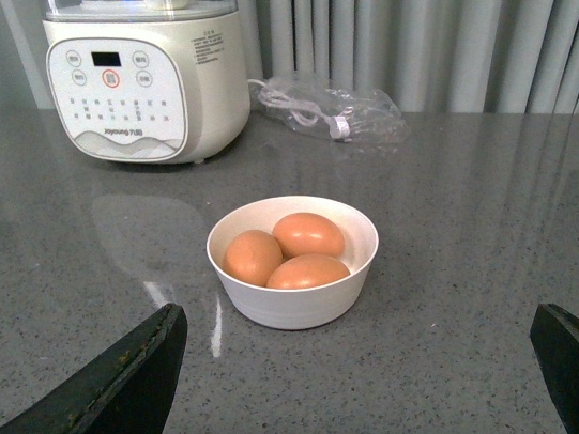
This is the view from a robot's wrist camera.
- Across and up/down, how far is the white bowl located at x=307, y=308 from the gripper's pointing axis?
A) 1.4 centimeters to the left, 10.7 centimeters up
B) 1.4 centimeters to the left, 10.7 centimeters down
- B
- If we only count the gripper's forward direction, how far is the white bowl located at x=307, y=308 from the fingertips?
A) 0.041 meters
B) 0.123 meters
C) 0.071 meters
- B
